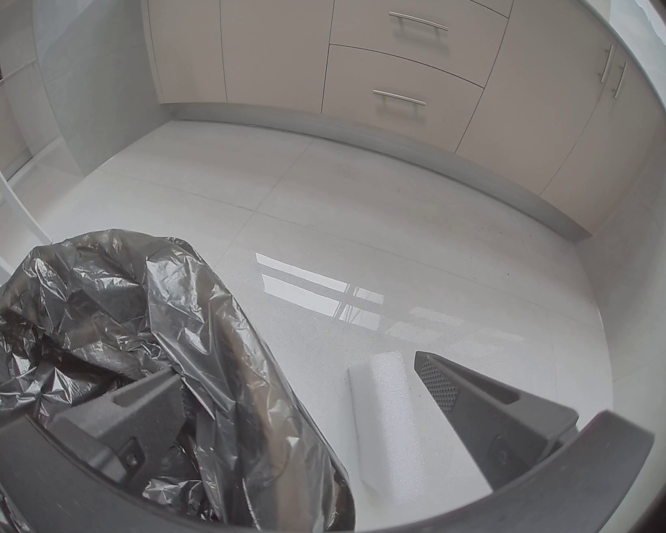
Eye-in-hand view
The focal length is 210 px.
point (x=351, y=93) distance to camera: 50.7 cm
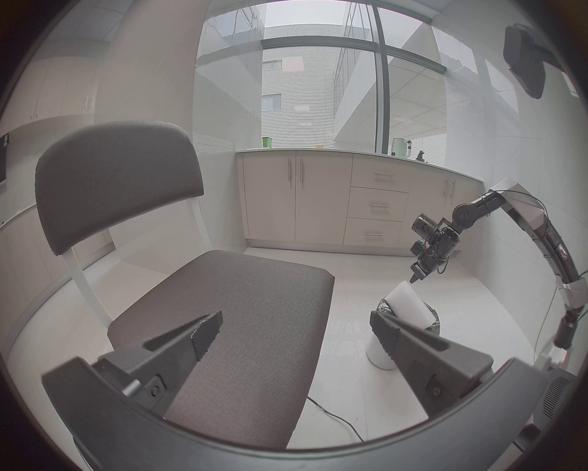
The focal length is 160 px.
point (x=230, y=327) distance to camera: 21.0 cm
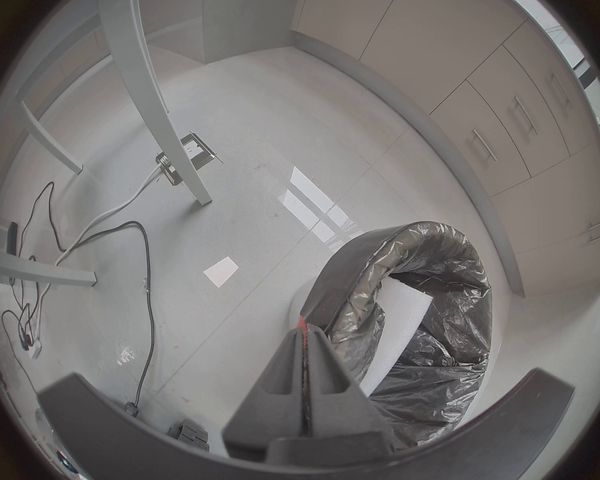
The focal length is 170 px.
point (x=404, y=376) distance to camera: 13.8 cm
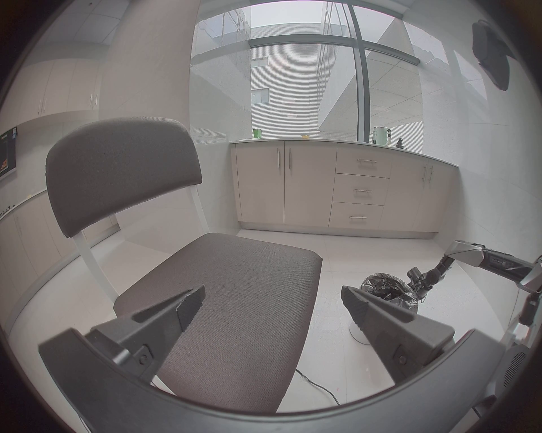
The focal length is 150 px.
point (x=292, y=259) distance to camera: 32.5 cm
